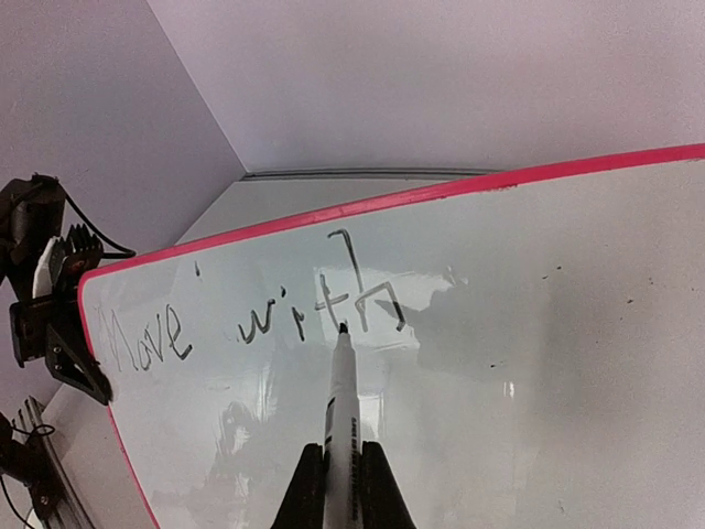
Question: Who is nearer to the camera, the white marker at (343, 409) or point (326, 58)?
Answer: the white marker at (343, 409)

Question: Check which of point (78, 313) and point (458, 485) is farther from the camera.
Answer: point (78, 313)

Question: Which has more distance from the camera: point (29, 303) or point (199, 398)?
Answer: point (29, 303)

